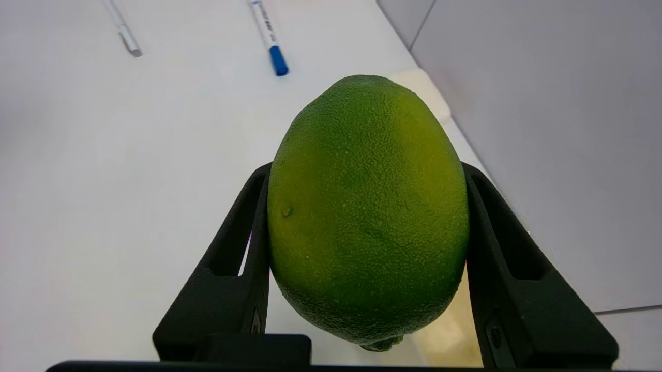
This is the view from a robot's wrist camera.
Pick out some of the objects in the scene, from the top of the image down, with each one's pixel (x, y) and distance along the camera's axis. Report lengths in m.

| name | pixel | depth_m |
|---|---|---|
| white pen | [264, 23] | 0.462 |
| white pen | [129, 41] | 0.409 |
| beige object | [451, 340] | 0.323 |

